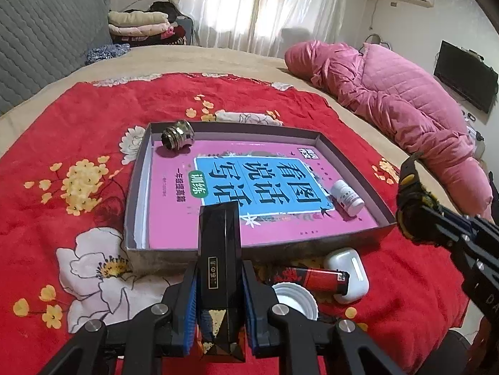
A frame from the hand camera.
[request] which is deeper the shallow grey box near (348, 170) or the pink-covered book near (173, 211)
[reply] The shallow grey box
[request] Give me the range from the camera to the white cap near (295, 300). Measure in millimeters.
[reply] 176 millimeters
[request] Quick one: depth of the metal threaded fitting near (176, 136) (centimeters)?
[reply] 27.4 centimeters
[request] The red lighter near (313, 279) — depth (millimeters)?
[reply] 180 millimeters
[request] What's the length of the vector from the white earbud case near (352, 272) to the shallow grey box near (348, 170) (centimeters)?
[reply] 18.1 centimeters
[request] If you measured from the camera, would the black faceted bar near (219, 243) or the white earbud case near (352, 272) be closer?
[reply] The black faceted bar
